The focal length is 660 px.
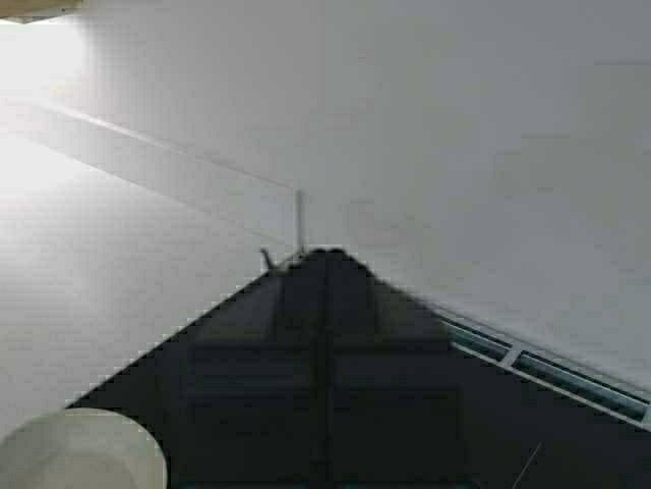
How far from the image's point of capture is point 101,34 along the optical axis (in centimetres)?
107.0

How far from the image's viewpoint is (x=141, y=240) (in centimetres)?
100.0

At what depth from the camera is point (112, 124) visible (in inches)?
45.39

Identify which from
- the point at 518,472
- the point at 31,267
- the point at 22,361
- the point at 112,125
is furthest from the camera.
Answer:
the point at 112,125

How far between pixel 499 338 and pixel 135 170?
2.328 feet

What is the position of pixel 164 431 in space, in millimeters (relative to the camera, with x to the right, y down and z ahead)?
(-194, 209, 668)

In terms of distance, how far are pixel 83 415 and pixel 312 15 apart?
522 mm

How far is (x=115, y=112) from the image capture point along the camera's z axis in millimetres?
1131

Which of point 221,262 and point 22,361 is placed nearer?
point 22,361

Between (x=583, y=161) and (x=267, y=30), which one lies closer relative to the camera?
(x=583, y=161)

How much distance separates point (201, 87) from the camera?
3.189 feet

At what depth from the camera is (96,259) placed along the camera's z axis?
0.95 metres

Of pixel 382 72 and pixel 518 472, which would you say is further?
pixel 382 72

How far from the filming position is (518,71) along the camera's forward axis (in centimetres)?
67.8

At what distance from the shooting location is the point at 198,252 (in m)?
0.97

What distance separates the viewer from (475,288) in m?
0.82

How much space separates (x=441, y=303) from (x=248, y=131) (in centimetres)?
36.9

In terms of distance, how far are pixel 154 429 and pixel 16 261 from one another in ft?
1.41

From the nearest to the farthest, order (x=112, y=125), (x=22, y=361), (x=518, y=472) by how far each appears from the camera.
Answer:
(x=518, y=472)
(x=22, y=361)
(x=112, y=125)

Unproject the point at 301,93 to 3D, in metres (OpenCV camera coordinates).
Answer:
(-0.068, -0.176, 0.860)

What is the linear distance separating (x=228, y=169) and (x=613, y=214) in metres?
0.57

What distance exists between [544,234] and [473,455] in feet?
0.83

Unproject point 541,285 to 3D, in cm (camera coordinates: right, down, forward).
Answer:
(22.0, 6.8, 76.4)
